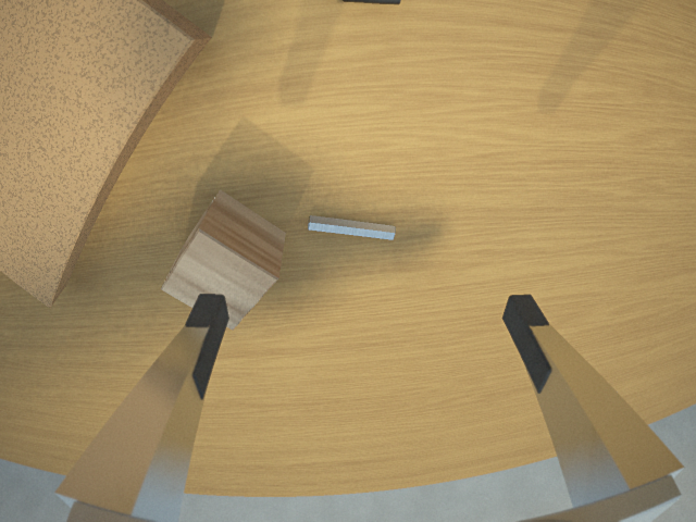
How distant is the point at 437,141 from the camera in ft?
0.473

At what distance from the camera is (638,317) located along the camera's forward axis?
0.214m

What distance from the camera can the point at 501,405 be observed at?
25.2cm

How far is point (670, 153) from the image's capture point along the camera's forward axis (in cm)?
14.7

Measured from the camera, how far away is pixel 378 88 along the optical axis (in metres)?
0.131

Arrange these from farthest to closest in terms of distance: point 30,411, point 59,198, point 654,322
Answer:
point 30,411 → point 654,322 → point 59,198

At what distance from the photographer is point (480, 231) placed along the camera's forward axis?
16.8cm

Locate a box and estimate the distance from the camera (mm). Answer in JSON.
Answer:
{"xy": [26, 116], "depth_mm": 102}

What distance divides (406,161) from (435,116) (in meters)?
0.021

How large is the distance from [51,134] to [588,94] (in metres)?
0.214

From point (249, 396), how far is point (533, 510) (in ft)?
1.257

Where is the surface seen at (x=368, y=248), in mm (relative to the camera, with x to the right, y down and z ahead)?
(9, -6, 170)

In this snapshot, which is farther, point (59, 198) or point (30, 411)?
point (30, 411)

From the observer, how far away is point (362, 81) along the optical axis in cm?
12.9

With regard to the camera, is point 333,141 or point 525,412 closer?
point 333,141

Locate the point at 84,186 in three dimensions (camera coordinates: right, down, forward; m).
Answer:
(-0.100, -0.028, 0.121)

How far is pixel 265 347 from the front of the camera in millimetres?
202

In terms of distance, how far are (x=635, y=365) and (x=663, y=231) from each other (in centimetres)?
13.7

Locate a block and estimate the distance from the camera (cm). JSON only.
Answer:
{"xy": [227, 258], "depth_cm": 12.9}
